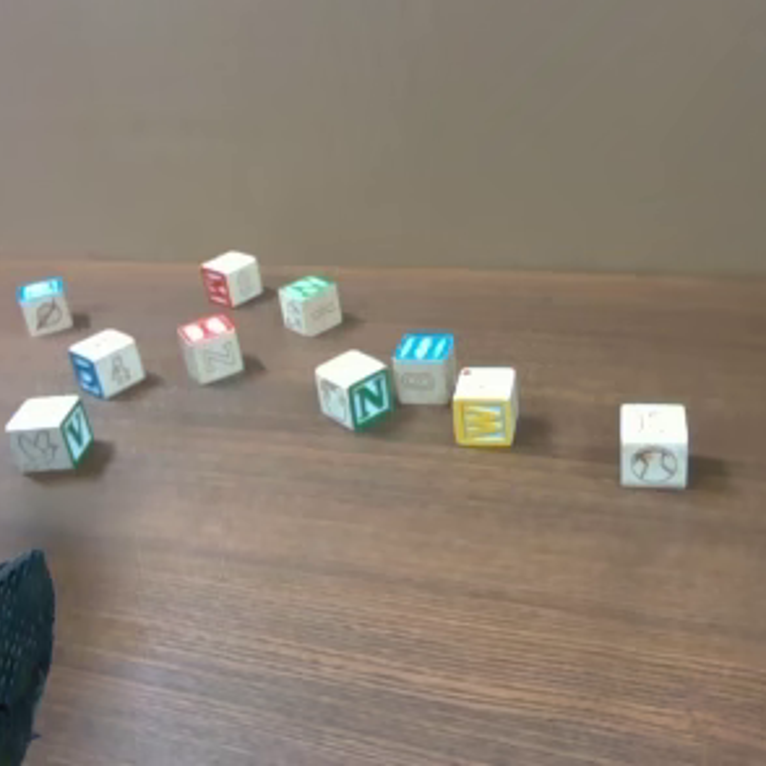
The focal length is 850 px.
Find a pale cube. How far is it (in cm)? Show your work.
Location: (652, 423)
Edges: (653, 405), (653, 485)
Span in pixels = 485 − 405 = 80 px
Actual span ≈ 3.8 cm
Distance = focal length × actual span / span in pixels = 850 × 3.8 / 80 = 40.4 cm
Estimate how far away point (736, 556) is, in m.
0.357
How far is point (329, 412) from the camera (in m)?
0.480
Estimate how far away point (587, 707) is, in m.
0.295
